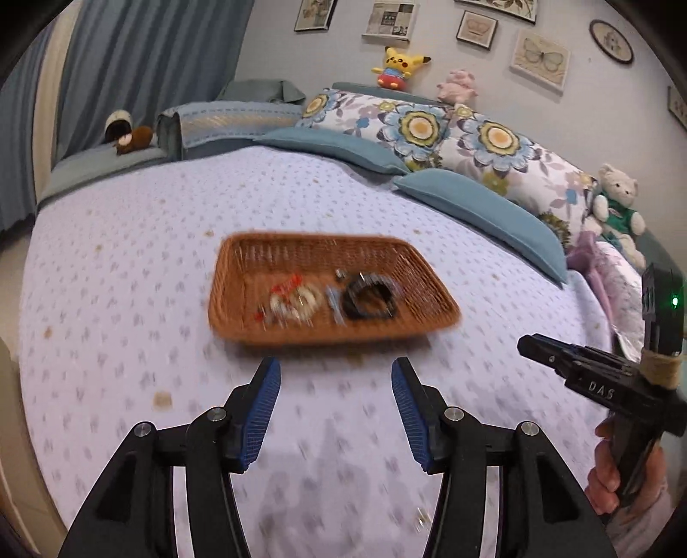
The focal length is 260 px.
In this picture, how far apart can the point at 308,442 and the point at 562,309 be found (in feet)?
2.24

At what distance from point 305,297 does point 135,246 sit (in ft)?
1.08

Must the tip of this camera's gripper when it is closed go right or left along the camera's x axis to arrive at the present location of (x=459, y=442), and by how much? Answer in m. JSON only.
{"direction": "right", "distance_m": 0.036}

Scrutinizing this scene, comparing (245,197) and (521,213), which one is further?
(521,213)

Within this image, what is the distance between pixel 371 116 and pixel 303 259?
0.91 metres

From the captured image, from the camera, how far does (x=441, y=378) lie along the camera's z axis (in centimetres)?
29.8

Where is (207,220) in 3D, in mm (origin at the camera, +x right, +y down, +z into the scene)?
(-262, -147, 473)

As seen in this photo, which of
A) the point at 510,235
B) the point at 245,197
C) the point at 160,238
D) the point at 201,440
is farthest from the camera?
the point at 510,235

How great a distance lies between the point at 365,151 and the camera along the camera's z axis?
31.50 inches

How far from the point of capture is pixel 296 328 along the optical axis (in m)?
0.24

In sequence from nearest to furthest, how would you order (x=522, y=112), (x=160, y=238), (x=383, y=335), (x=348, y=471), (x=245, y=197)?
1. (x=348, y=471)
2. (x=383, y=335)
3. (x=160, y=238)
4. (x=245, y=197)
5. (x=522, y=112)

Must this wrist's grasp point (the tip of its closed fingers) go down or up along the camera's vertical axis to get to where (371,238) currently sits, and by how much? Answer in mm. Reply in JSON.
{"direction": "up", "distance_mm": 121}

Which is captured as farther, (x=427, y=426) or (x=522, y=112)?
(x=522, y=112)

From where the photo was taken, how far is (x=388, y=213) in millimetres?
680

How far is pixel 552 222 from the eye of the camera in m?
0.69

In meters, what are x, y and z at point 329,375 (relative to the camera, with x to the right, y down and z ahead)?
(-0.009, 0.088, 0.277)

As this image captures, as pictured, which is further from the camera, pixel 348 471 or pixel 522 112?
pixel 522 112

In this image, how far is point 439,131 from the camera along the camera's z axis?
88.1 centimetres

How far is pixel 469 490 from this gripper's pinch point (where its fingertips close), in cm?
9.1

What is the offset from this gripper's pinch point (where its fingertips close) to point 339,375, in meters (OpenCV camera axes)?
(0.002, 0.054, 0.149)

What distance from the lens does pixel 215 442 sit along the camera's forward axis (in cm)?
6.3

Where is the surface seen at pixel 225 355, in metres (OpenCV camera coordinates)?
(-0.120, 0.066, 0.261)

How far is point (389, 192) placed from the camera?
795 millimetres

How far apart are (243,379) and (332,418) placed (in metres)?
0.10

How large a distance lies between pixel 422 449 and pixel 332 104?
1.35 m

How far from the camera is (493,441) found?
0.06 meters

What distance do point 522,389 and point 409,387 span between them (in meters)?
0.32
